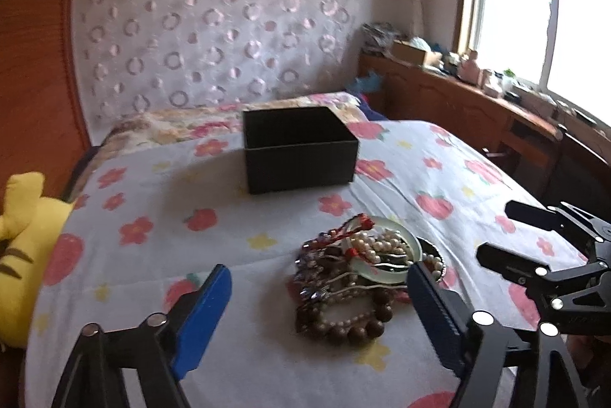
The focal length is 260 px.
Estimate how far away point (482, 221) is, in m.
0.270
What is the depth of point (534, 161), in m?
0.948
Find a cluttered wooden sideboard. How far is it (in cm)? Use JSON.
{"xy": [489, 104], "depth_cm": 111.9}
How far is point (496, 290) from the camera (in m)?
0.192
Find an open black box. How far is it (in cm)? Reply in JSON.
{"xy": [299, 149], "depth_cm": 26.2}
